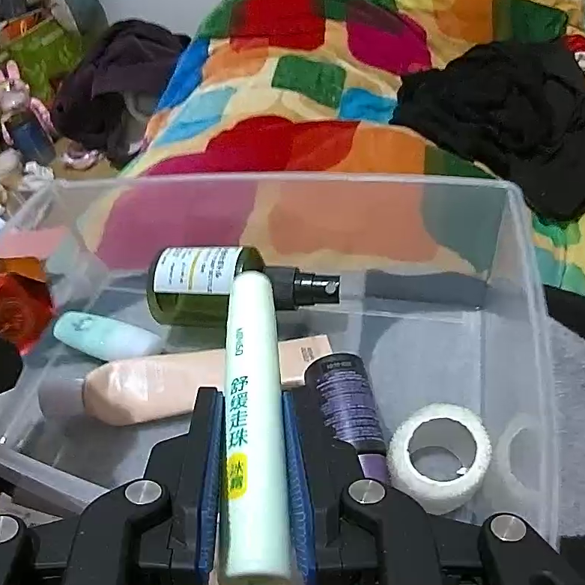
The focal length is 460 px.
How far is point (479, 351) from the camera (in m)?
0.199
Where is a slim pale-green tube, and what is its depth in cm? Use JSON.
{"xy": [257, 551], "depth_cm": 8.2}
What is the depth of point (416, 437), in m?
0.155
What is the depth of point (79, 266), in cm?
28.4
